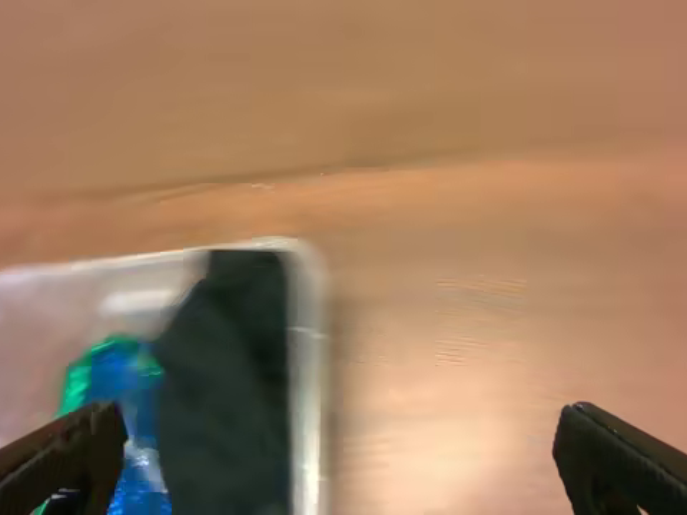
The camera sees the surface at column 629, row 258 at a depth of 420 millimetres.
The camera sees the surface at column 531, row 369 at a depth of 386 millimetres.
The camera sees the surface at column 455, row 126 at a depth of 470 millimetres.
The camera sees the surface at column 518, row 335 at a depth of 402 millimetres.
